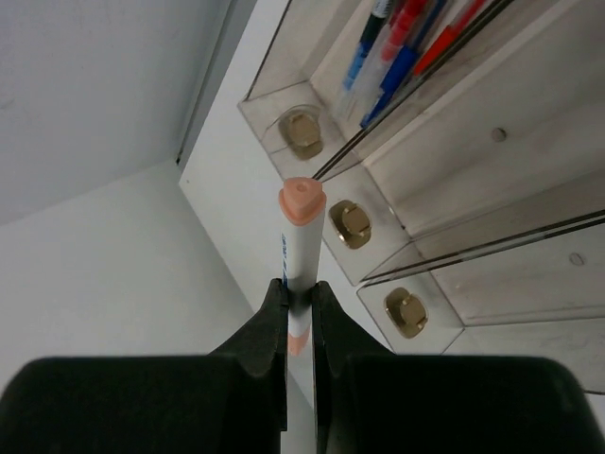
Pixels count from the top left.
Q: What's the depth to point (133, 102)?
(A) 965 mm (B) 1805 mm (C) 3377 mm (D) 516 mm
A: D
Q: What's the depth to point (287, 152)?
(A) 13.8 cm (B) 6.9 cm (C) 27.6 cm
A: C
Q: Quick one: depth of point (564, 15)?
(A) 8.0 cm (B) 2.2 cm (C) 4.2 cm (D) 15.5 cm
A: D
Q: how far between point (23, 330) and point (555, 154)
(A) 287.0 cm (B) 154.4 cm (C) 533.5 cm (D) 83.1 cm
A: D
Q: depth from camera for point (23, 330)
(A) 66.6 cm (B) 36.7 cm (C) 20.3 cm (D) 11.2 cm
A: A
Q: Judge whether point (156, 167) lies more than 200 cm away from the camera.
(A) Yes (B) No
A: B
